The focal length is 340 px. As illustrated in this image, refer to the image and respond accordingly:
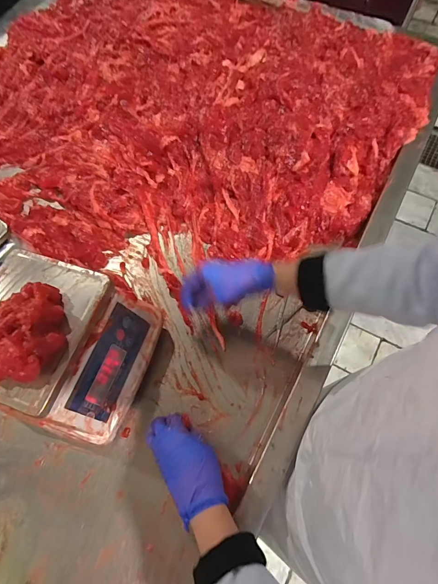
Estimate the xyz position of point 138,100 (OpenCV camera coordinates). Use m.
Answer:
(-0.175, -0.407, 0.742)

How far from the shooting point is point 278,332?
1.939ft

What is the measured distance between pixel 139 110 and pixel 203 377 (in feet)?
1.901

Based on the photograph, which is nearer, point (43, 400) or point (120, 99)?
point (43, 400)

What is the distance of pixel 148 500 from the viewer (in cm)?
47.8

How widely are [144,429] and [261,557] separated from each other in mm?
240

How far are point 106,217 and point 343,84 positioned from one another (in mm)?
562

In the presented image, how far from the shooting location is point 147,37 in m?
0.807

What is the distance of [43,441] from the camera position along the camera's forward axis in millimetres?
516

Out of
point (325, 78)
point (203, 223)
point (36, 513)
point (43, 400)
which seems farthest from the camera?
point (325, 78)

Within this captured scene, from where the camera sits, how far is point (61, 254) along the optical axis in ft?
2.108

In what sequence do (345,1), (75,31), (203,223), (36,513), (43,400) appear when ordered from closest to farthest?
(43,400), (36,513), (203,223), (75,31), (345,1)

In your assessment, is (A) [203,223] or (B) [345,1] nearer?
(A) [203,223]

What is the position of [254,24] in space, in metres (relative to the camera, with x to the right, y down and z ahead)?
(0.087, -0.676, 0.905)

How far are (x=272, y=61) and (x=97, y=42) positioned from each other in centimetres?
40.2

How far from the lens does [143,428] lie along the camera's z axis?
1.705 feet

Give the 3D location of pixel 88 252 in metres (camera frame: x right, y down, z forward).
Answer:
(-0.258, -0.075, 0.657)

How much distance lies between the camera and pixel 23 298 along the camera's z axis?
0.430m

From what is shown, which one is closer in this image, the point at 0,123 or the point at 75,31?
the point at 0,123

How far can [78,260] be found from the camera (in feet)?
2.139

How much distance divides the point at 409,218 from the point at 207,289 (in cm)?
151.8

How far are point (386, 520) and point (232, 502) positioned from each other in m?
0.323

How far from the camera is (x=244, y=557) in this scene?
1.179ft
